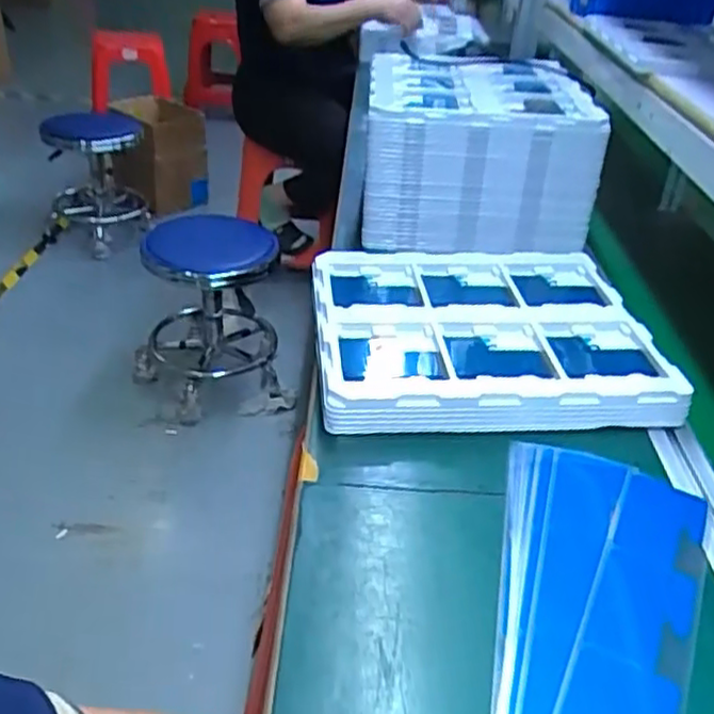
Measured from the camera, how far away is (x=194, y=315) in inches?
78.18

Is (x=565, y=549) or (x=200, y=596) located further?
(x=200, y=596)

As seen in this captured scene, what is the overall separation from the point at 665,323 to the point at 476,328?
35.9 cm

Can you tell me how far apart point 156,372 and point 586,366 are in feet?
4.685

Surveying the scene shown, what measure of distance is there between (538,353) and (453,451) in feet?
0.463

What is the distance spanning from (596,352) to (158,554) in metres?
1.033

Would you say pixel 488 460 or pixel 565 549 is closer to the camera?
pixel 565 549

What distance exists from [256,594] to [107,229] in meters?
1.584

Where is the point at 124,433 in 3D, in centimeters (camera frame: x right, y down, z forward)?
(-57.0, 18.7, 179.0)

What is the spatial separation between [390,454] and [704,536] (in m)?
0.247

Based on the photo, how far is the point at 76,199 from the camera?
106.44 inches

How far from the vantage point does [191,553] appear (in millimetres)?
1413

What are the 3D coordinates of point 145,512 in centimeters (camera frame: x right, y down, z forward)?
(-43.9, 32.2, 151.8)

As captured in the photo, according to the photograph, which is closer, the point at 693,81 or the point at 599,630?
the point at 599,630

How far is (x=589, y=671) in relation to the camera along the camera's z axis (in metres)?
0.440

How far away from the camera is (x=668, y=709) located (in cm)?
42.3

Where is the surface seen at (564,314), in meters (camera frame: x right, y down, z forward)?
(0.204, -0.042, 0.721)

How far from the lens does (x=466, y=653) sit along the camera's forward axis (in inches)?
17.55

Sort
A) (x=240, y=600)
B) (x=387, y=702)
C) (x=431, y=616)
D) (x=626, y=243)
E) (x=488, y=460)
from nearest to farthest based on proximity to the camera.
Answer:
(x=387, y=702) → (x=431, y=616) → (x=488, y=460) → (x=626, y=243) → (x=240, y=600)

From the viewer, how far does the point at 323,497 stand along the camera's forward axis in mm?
556

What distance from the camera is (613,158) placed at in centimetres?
81.4

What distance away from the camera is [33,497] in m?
1.606

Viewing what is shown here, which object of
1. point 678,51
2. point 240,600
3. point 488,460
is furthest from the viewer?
point 240,600
